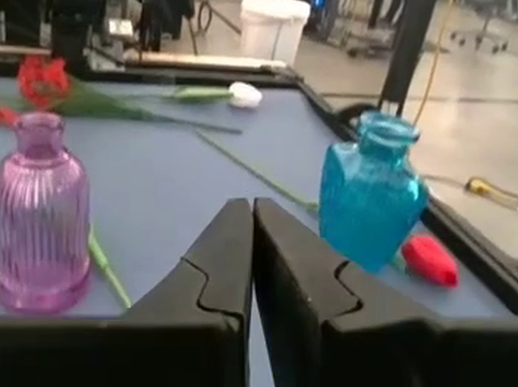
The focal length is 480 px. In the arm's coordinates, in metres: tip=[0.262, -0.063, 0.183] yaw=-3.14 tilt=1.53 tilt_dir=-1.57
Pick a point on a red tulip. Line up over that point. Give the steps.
Red tulip: pixel (429, 258)
Going straight down, the gripper lands: below the picture
Error right in the picture ≈ 0.191 m
Error up in the picture ≈ 0.228 m
Picture right, in the arm's axes = (cos(yaw), sin(yaw)) = (cos(-3.14), sin(-3.14)) = (-1.000, -0.002)
Picture up, in the arm's axes = (-sin(yaw), cos(yaw)) = (0.002, -1.000)
Move = error right * picture right + error up * picture up = 0.191 * (-1.000, -0.002) + 0.228 * (0.002, -1.000) = (-0.191, -0.228) m
Goal = tip + move = (0.262, -0.063) + (-0.191, -0.228) = (0.071, -0.291) m
Distance to move = sqrt((-0.191)^2 + (-0.228)^2) = 0.297 m
Lined up before moving (within 0.02 m)? 0.297 >= 0.02, so no
